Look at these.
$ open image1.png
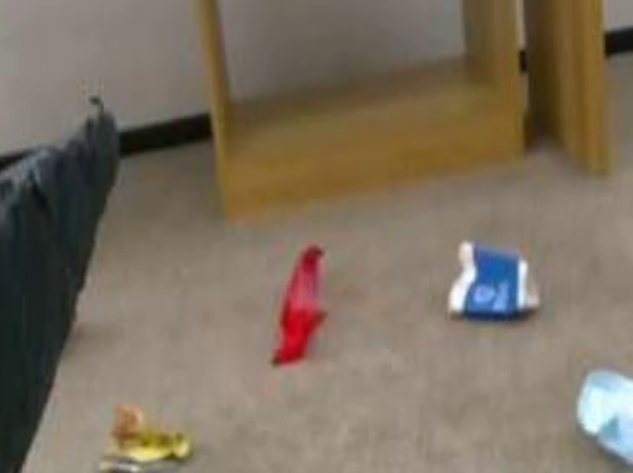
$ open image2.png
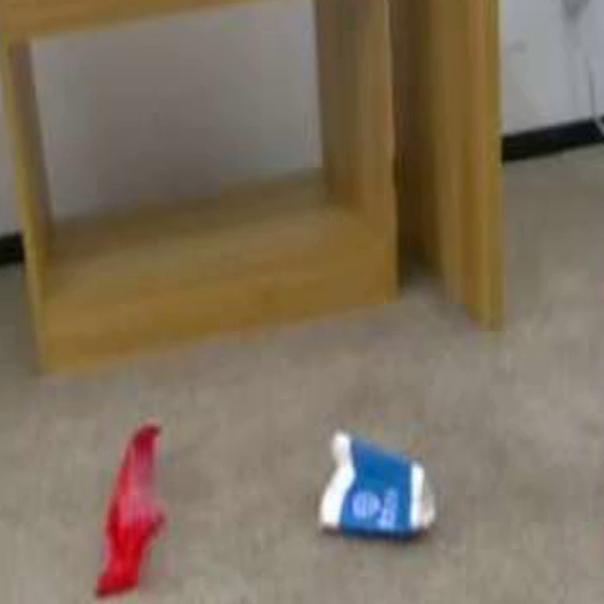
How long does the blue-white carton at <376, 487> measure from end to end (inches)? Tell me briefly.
Maybe 4.5 inches.

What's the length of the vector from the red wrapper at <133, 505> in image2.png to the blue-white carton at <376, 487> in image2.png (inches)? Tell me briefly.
Somewhere around 10.6 inches.

